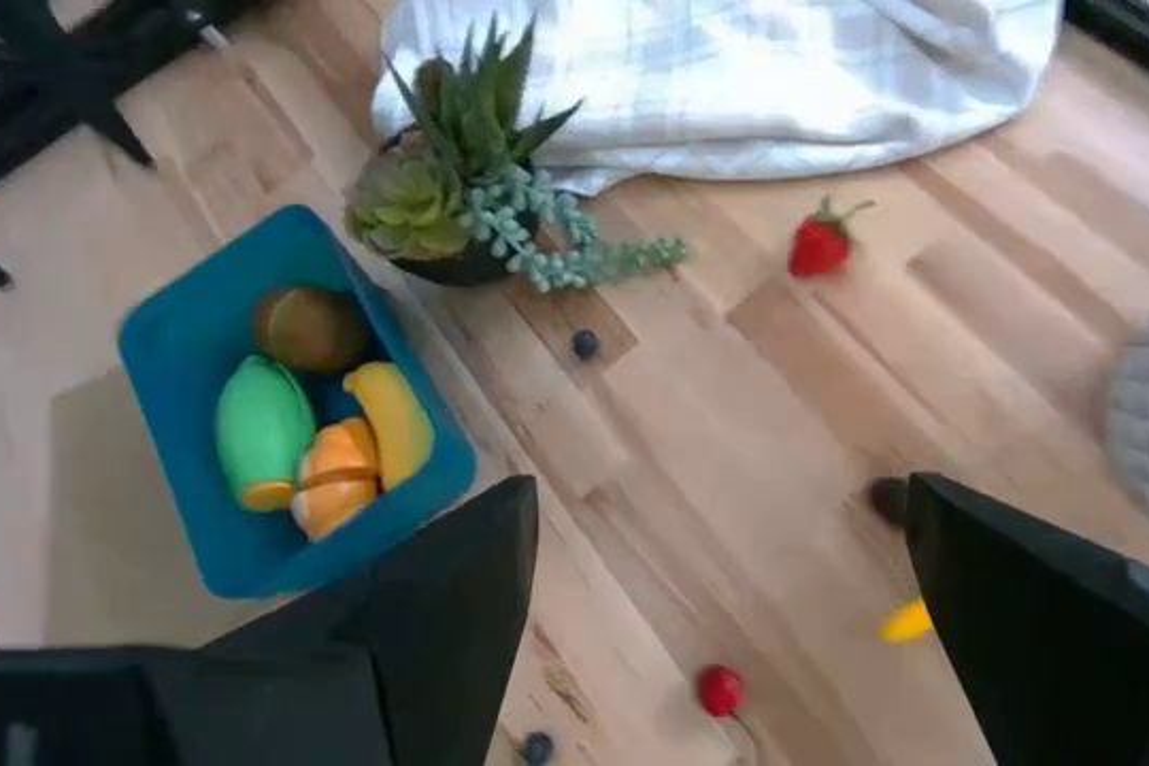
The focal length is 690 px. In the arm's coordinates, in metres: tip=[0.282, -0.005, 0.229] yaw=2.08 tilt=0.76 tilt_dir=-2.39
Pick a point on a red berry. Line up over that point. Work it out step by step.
Red berry: at (718, 688)
Spot straight below the gripper: (799, 604)
Gap right in the picture ~ -0.038 m
Gap up in the picture ~ -0.037 m
Picture right, in the arm's axes = (cos(yaw), sin(yaw)) = (cos(2.08), sin(2.08)) = (-0.487, 0.873)
Picture up, in the arm's axes = (-sin(yaw), cos(yaw)) = (-0.873, -0.487)
Move = gap right * picture right + gap up * picture up = -0.038 * (-0.487, 0.873) + (-0.037) * (-0.873, -0.487) = (0.051, -0.015) m
Target = tip + move = (0.282, -0.005) + (0.051, -0.015) = (0.333, -0.020) m
Length of the move = sqrt(0.051**2 + (-0.015)**2) = 0.053 m
Already lined up (within 0.02 m)? 0.053 >= 0.02, so no
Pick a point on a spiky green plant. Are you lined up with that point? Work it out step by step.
Spiky green plant: at (471, 171)
Spot straight below the gripper: (799, 604)
Gap right in the picture ~ -0.149 m
Gap up in the picture ~ 0.209 m
Picture right, in the arm's axes = (cos(yaw), sin(yaw)) = (cos(2.08), sin(2.08)) = (-0.487, 0.873)
Picture up, in the arm's axes = (-sin(yaw), cos(yaw)) = (-0.873, -0.487)
Move = gap right * picture right + gap up * picture up = -0.149 * (-0.487, 0.873) + 0.209 * (-0.873, -0.487) = (-0.110, -0.232) m
Target = tip + move = (0.282, -0.005) + (-0.110, -0.232) = (0.172, -0.237) m
Length of the move = sqrt((-0.110)**2 + (-0.232)**2) = 0.257 m
Lined up (within 0.02 m)? 0.257 >= 0.02, so no
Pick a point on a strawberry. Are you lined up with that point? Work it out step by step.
Strawberry: at (820, 247)
Spot straight below the gripper: (799, 604)
Gap right in the picture ~ 0.023 m
Gap up in the picture ~ 0.179 m
Picture right, in the arm's axes = (cos(yaw), sin(yaw)) = (cos(2.08), sin(2.08)) = (-0.487, 0.873)
Picture up, in the arm's axes = (-sin(yaw), cos(yaw)) = (-0.873, -0.487)
Move = gap right * picture right + gap up * picture up = 0.023 * (-0.487, 0.873) + 0.179 * (-0.873, -0.487) = (-0.167, -0.067) m
Target = tip + move = (0.282, -0.005) + (-0.167, -0.067) = (0.115, -0.072) m
Length of the move = sqrt((-0.167)**2 + (-0.067)**2) = 0.180 m
Lined up (within 0.02 m)? 0.180 >= 0.02, so no
